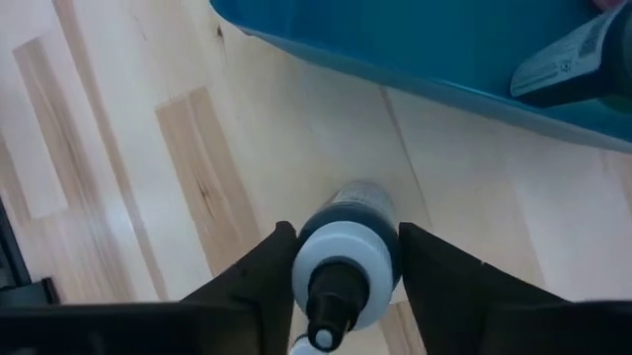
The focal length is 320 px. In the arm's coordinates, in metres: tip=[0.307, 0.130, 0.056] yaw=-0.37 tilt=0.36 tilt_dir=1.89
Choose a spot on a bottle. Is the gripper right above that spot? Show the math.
Bottle: pixel (346, 269)
Where the gripper would land: (348, 234)
Gap right in the picture: about 0.004 m
Gap up in the picture: about -0.002 m
Picture right, in the arm's axes = (cos(yaw), sin(yaw)) = (cos(-0.37), sin(-0.37)) = (0.932, -0.362)
Picture up, in the arm's axes = (-sin(yaw), cos(yaw)) = (0.362, 0.932)
Move = gap right * picture right + gap up * picture up = 0.004 * (0.932, -0.362) + (-0.002) * (0.362, 0.932) = (0.003, -0.003) m
Target = tip + move = (0.307, 0.130) + (0.003, -0.003) = (0.310, 0.127) m
Length of the move = sqrt(0.003^2 + (-0.003)^2) = 0.004 m
Lined up (within 0.02 m)? 0.004 < 0.02, so yes
